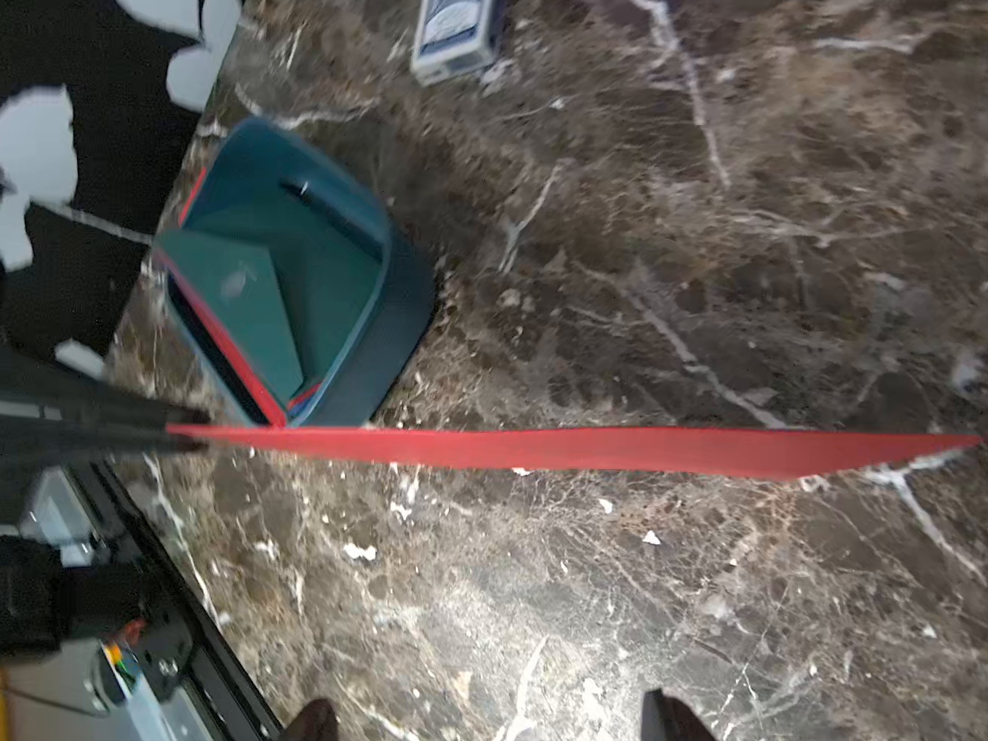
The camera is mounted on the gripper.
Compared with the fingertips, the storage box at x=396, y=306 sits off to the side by 6 cm left.
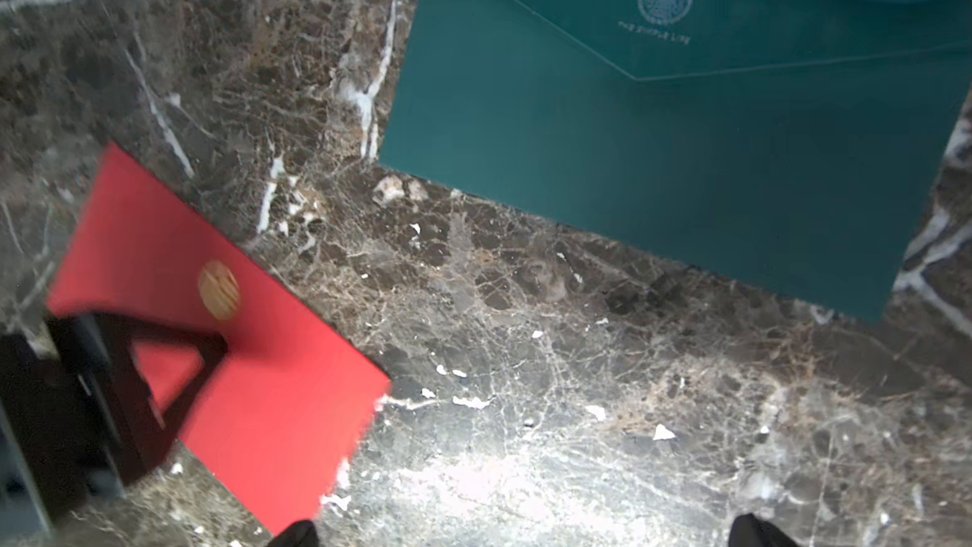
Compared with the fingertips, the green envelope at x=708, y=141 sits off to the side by 7 cm right.
